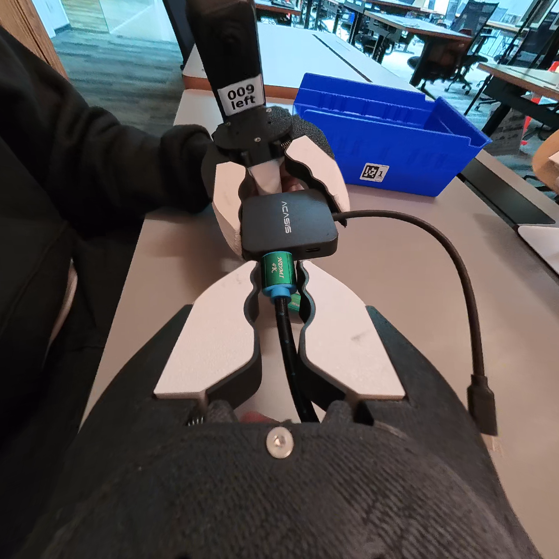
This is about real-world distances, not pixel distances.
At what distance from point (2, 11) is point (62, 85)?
1.589 feet

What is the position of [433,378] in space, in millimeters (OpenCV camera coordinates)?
(44, 28, 67)

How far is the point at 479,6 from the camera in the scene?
2666mm

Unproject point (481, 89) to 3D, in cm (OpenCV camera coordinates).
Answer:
(204.8, -192.1, 237.2)

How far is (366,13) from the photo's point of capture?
2.894 m

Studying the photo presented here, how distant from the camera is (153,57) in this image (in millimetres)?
3274

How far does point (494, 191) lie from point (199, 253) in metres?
0.583

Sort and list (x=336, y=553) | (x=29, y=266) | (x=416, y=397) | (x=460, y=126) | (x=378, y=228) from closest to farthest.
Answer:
(x=336, y=553) < (x=416, y=397) < (x=29, y=266) < (x=378, y=228) < (x=460, y=126)

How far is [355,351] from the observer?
0.246 feet

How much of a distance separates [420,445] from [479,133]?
1.627ft

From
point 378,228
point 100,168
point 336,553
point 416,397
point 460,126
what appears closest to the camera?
point 336,553

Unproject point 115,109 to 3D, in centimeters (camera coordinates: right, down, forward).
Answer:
(-150.3, -156.2, 215.3)

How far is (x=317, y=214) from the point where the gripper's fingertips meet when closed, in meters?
0.045

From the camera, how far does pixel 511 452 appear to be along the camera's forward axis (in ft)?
0.636

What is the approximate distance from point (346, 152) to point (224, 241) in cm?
24.4

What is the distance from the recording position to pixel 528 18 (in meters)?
1.866

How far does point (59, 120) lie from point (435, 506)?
41.1 centimetres

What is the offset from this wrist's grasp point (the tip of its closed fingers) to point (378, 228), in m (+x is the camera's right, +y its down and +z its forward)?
(0.149, -0.069, 0.209)

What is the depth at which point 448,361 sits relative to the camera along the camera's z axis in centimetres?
23.6

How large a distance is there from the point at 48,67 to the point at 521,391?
23.49 inches

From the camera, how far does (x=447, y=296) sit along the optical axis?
29.0 centimetres

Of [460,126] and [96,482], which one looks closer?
[96,482]

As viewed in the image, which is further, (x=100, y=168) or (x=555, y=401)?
(x=100, y=168)

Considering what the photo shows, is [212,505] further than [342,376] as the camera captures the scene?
No

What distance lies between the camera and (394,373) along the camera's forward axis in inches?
2.70

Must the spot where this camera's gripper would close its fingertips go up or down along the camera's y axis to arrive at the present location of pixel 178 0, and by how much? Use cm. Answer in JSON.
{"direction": "up", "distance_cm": 106.6}

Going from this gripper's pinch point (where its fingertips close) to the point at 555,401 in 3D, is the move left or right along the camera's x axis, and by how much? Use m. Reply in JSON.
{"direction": "right", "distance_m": 0.264}
